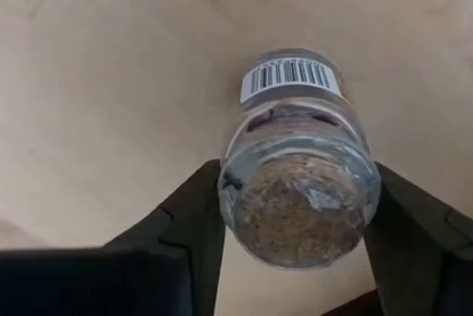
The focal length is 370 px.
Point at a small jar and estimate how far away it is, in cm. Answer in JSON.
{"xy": [300, 177], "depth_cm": 7.7}
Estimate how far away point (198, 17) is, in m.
0.114
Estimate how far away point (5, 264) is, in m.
0.035
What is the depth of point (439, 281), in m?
0.066
